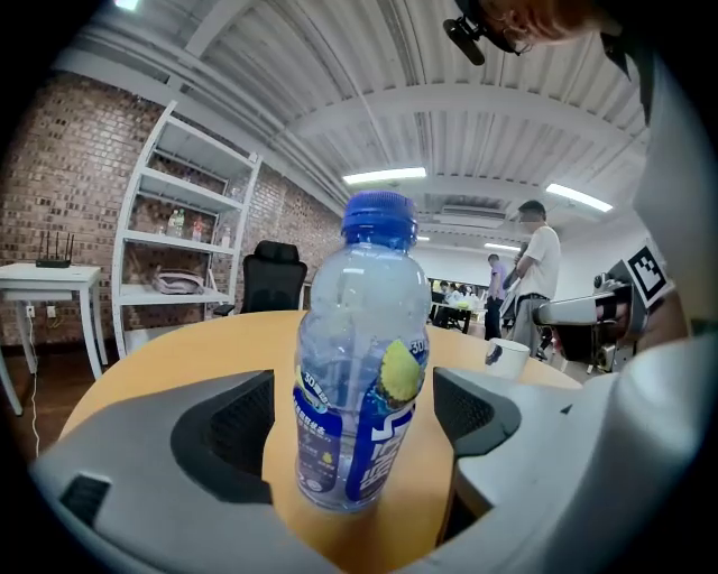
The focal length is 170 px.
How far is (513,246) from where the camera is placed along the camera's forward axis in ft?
12.749

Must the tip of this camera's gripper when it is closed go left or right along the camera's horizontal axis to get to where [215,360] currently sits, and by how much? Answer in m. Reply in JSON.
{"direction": "left", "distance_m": 0.277}

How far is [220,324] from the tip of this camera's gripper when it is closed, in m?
0.490

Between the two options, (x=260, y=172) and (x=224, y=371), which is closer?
(x=224, y=371)

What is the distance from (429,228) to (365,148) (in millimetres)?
3128

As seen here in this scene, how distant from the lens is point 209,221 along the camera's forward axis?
4.620ft

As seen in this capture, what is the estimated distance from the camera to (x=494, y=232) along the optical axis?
3.729m

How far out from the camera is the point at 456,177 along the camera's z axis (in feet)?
7.730

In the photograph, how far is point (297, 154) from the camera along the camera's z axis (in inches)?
74.11

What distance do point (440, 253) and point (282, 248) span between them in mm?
4841

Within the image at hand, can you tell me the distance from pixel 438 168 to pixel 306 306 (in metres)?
3.403

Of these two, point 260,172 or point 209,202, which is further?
point 260,172

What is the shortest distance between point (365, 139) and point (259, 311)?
8.414 feet

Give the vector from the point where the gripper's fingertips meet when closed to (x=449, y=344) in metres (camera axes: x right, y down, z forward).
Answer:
(0.303, 0.148, 0.406)

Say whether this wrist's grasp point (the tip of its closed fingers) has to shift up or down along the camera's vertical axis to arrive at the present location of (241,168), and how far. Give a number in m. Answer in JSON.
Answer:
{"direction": "up", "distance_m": 1.151}

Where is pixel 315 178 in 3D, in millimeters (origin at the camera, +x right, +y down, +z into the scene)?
(-688, -1773, 2495)

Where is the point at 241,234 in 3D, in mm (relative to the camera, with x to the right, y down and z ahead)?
(-1016, -447, 1290)

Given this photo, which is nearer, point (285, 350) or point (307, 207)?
point (285, 350)

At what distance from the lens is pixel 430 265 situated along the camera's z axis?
5022mm

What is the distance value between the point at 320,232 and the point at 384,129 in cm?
211.8

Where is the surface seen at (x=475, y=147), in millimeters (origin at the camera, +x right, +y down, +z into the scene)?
(1590, -1872, 1626)

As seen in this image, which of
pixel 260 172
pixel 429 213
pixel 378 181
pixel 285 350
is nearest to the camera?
pixel 285 350

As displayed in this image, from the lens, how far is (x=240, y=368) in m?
0.256

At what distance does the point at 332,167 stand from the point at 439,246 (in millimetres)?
3639

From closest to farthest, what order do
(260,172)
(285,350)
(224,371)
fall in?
(224,371)
(285,350)
(260,172)

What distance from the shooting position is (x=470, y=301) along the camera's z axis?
196.6cm

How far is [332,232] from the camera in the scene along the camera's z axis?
3.656 meters
